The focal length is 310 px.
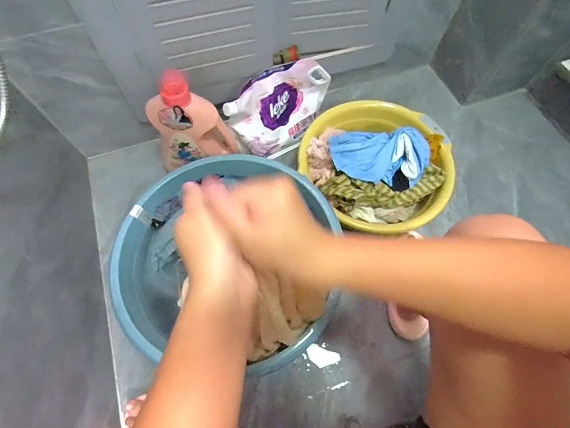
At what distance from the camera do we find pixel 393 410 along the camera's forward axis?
2.148 ft

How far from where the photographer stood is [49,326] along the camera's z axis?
1.738 feet

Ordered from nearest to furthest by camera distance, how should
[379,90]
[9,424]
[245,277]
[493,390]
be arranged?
[245,277] → [493,390] → [9,424] → [379,90]

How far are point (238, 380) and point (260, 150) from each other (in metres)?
0.714

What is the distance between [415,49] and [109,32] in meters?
0.890

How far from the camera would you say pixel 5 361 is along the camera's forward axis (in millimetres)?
420

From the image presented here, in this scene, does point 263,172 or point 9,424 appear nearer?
point 9,424

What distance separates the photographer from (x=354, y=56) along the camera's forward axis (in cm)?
101.1

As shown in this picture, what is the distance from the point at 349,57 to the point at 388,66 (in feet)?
0.462

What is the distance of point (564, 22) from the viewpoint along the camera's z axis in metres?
0.908

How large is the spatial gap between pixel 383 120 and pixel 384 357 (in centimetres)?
59.0

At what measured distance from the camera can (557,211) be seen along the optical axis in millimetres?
946

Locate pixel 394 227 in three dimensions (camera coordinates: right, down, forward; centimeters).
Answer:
(24.5, 3.1, 70.3)

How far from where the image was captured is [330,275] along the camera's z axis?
259 mm

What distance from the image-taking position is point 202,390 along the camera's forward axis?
209 millimetres

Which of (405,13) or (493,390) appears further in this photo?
(405,13)

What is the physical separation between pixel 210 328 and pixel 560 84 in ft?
4.015

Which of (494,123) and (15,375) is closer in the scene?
(15,375)

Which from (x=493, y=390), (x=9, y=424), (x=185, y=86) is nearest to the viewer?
(x=493, y=390)

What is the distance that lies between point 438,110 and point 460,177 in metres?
0.357

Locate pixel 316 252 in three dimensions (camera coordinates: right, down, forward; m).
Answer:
(0.026, 0.031, 0.256)

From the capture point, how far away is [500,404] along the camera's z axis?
1.116 ft

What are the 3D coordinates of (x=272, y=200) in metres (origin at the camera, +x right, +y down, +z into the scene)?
(-0.010, -0.011, 0.241)
